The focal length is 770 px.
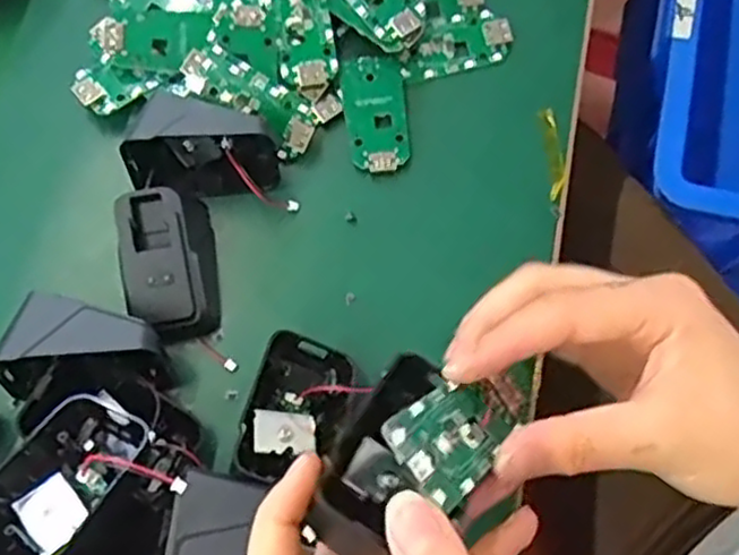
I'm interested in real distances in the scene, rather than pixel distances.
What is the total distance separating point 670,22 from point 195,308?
16.28 inches

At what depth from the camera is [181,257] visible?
34.3cm

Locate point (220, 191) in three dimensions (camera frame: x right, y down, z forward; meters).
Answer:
(-0.074, -0.042, 0.378)

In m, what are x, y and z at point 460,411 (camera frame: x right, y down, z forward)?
(0.030, 0.044, 0.252)

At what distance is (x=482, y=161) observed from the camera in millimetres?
388

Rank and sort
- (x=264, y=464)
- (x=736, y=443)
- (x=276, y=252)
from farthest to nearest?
(x=276, y=252) > (x=264, y=464) > (x=736, y=443)

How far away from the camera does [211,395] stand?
350mm

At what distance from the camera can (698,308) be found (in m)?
0.263

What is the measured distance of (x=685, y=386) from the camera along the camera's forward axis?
0.251 meters

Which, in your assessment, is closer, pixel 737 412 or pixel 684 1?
pixel 737 412

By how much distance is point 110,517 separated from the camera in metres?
0.288

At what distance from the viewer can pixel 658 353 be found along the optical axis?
0.256 meters

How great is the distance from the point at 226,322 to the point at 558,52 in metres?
0.222

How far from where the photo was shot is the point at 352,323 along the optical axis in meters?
0.365

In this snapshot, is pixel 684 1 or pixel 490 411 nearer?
pixel 490 411

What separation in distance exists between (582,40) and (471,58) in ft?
0.197

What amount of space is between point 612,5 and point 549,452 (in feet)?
2.921

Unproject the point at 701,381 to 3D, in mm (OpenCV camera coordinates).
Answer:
(109, 34, 252)

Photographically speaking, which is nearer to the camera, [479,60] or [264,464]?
[264,464]

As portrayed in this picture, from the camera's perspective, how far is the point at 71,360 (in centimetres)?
31.7

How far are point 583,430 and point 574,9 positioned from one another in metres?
0.255

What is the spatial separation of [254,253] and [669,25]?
1.218 ft

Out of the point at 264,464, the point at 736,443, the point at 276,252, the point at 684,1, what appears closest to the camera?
the point at 736,443
